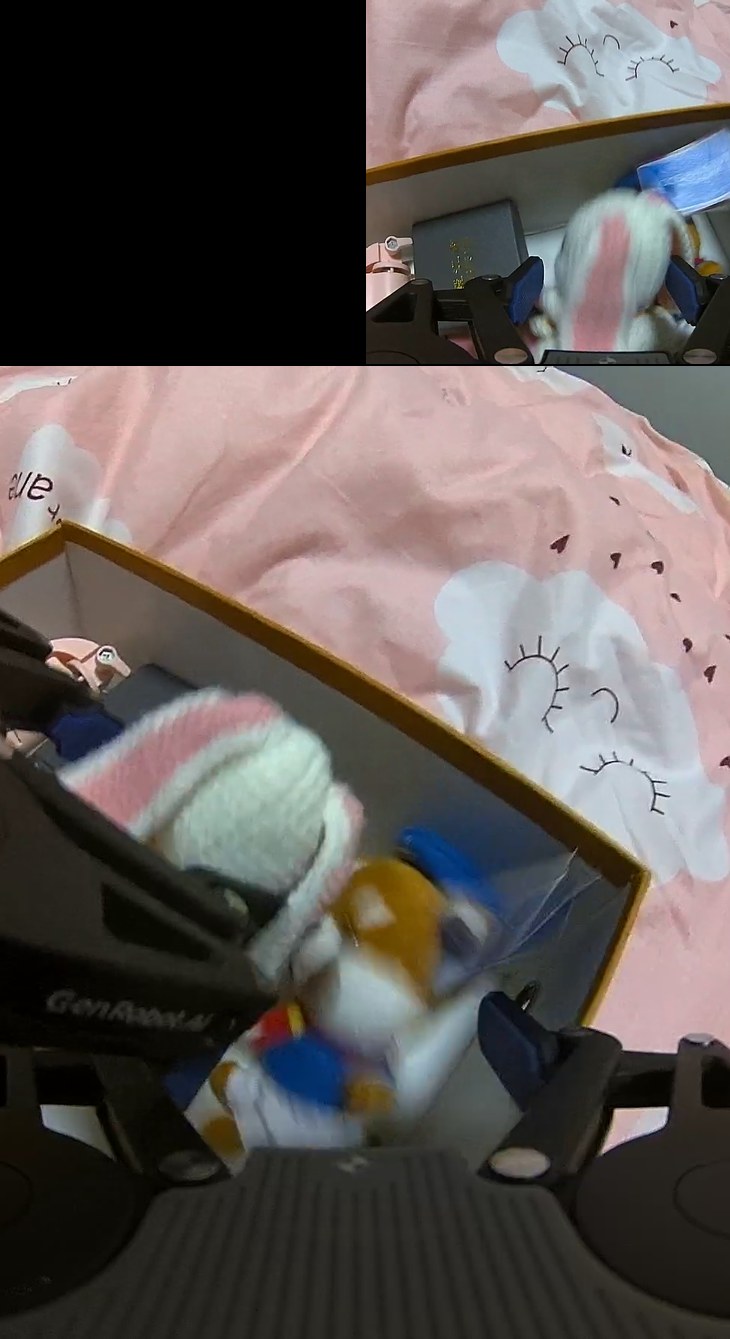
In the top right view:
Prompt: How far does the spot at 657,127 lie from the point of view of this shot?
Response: 0.17m

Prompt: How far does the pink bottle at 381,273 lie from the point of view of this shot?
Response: 0.18m

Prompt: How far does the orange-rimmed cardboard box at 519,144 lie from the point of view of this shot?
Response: 0.16m

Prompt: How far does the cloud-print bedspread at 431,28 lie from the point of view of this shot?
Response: 0.25m

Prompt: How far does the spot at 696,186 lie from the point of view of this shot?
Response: 0.17m

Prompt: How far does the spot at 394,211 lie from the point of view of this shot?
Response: 0.18m

